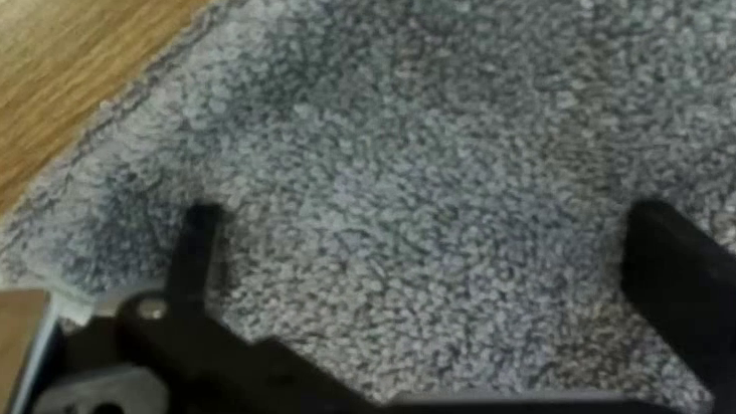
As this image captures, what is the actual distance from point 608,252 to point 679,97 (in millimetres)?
38

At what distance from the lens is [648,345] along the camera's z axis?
0.18 m

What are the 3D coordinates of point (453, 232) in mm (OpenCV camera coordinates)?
(19, 6, 171)

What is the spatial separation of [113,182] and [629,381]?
131 millimetres

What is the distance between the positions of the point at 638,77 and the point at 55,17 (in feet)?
0.42

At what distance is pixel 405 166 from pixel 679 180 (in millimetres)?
61

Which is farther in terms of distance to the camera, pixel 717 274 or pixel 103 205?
pixel 103 205

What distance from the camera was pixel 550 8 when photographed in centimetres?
15.5

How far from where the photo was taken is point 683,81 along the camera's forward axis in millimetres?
162

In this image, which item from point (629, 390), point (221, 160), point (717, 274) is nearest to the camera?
point (717, 274)

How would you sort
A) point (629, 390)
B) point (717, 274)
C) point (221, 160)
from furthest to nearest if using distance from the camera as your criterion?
point (629, 390), point (221, 160), point (717, 274)

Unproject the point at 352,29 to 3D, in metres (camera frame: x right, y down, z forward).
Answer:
(-0.003, -0.038, 0.154)

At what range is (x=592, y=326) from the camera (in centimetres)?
18.1

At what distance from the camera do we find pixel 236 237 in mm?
168

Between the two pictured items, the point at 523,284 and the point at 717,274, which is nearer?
the point at 717,274

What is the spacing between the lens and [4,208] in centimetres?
17.6

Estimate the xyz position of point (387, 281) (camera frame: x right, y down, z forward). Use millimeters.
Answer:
(4, 17, 175)

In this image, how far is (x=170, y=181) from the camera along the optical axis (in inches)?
6.43

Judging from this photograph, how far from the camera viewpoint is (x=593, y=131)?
6.51 inches

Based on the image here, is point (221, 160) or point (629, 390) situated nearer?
point (221, 160)

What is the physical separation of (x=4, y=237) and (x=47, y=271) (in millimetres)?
14

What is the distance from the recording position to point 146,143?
0.16 meters
